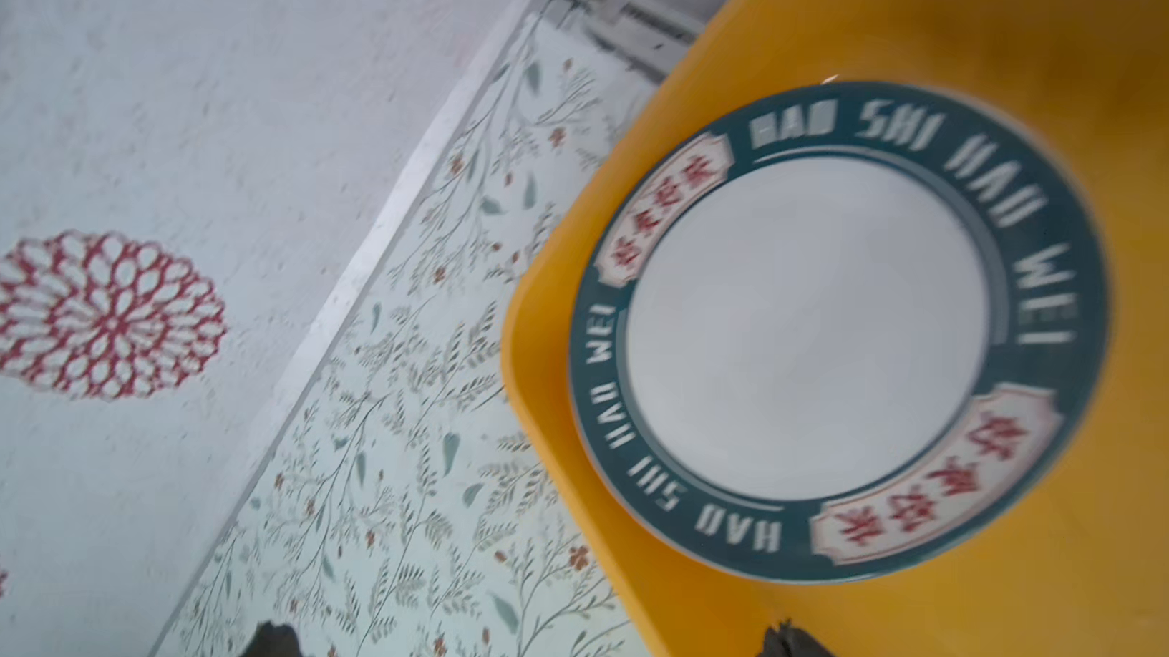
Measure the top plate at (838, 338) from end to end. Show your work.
Real size ≈ 17.6 cm
Opposite edges: (670, 155), (1003, 510)
Size in the image = √((1003 − 670)² + (510 − 155)²) = 487 px
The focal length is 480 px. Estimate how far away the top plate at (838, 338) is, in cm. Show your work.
Distance from the camera = focal length × real size / size in the image = 480 × 17.6 / 487 = 17.3 cm
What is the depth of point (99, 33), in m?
0.312
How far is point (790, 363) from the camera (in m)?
0.201
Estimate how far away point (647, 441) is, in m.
0.217
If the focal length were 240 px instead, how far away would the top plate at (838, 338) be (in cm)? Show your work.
Distance from the camera = focal length × real size / size in the image = 240 × 17.6 / 487 = 8.7 cm
